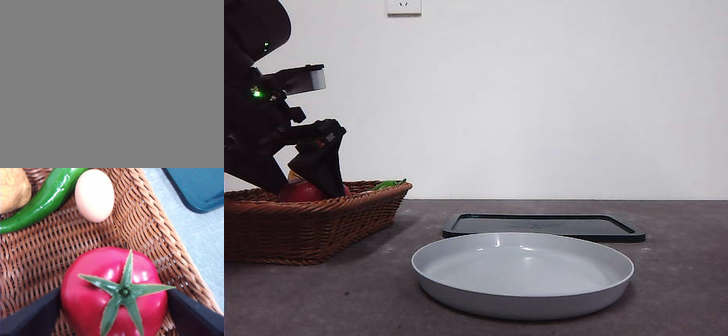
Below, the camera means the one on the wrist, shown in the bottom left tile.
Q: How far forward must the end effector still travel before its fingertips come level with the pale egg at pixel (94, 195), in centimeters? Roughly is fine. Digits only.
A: 7
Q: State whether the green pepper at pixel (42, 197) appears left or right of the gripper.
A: left
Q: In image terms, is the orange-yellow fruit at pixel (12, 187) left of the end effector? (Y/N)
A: Y.
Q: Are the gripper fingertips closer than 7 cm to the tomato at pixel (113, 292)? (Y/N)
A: Y.
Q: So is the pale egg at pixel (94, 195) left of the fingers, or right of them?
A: left
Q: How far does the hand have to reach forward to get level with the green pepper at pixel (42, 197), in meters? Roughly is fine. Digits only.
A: 0.08
